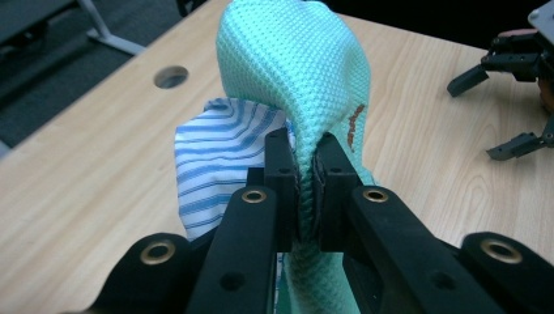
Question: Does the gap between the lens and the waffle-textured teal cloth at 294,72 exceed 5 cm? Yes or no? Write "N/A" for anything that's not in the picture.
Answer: yes

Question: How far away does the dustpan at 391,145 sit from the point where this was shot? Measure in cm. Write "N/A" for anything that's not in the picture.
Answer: N/A

